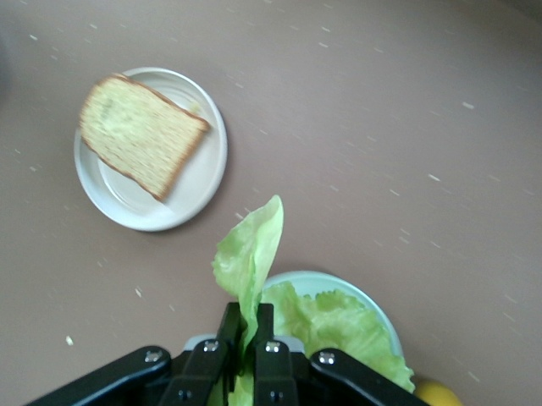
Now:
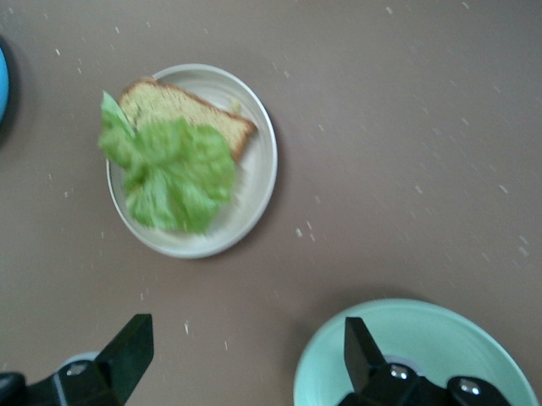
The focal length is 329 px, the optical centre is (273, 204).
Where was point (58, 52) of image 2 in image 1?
[34, 37]
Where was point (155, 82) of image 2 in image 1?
[125, 78]
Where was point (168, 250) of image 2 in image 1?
[126, 224]
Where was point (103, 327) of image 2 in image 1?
[61, 290]
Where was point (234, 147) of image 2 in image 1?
[190, 140]
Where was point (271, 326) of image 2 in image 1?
[210, 292]
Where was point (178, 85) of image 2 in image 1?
[145, 84]
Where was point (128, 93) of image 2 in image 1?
[100, 85]
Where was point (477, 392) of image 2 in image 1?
on the gripper
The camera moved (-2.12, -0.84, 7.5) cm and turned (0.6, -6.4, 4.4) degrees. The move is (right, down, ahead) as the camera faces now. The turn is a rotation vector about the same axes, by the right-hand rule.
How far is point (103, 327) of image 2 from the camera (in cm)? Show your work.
In image 1: (61, 290)
Lens distortion: small
With the camera's turn undone = (61, 290) rotated by (-0.6, 6.4, -4.4) degrees = (116, 302)
Shift in y = 302 - 327 = -25 px
Pixels from centre = 302 - 204 = 98 px
Depth = (focal length · move down - pixels from centre · move ahead) / shift = (329 · (-0.84) - 98 · 7.5) / (-25) = (-276.36 - 735) / (-25) = -1011.36 / (-25) = 40.5 cm
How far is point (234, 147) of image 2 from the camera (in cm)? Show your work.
In image 1: (190, 140)
Lens distortion: small
With the camera's turn undone = (190, 140) rotated by (-0.6, 6.4, -4.4) degrees = (224, 150)
Shift in x = 224 - 234 = -10 px
Pixels from centre = 224 - 273 = -49 px
Depth = (focal length · move right - pixels from centre · move ahead) / shift = (329 · (-2.12) - (-49) · 7.5) / (-10) = (-697.48 - (-367.5)) / (-10) = -329.98 / (-10) = 33.0 cm
